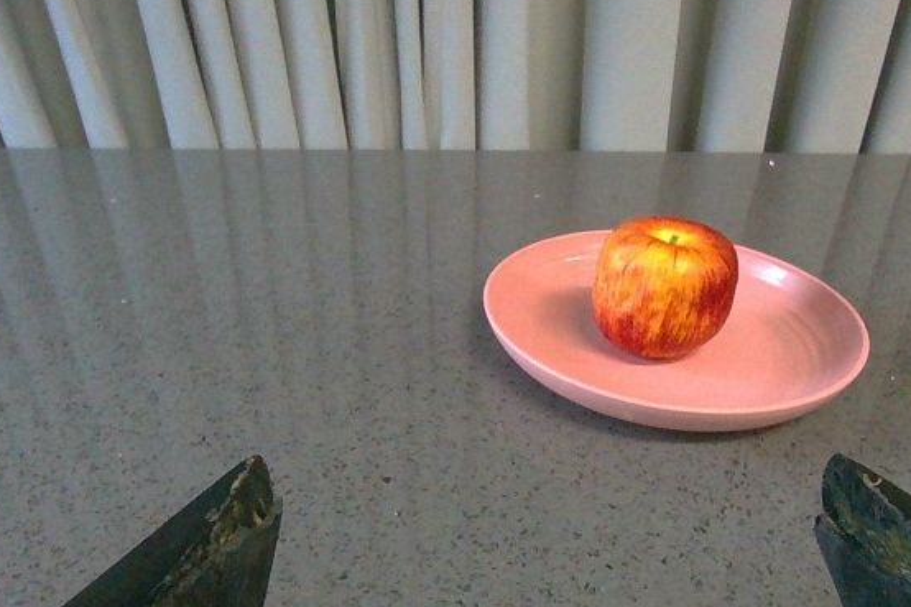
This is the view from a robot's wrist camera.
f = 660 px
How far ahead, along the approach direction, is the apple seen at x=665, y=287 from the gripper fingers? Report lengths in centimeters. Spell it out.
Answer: nineteen centimetres
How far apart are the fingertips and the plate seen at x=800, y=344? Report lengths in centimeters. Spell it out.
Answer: thirty centimetres
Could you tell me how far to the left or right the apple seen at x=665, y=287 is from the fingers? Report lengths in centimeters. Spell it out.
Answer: right by eight centimetres
